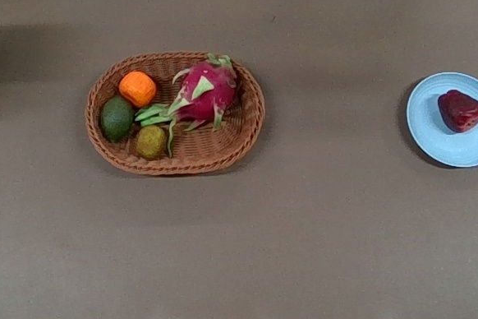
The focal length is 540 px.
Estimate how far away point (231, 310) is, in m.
0.99
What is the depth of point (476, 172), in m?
1.06
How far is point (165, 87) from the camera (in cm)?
112.3
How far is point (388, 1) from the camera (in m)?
1.21
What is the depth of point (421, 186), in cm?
106.2
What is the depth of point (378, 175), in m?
1.07
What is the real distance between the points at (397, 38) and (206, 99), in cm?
45.9
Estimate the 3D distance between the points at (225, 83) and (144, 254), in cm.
35.9
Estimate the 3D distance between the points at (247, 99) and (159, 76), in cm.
19.1
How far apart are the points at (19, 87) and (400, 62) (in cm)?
81.5
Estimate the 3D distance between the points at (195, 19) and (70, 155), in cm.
39.7
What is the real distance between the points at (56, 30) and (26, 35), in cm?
6.5
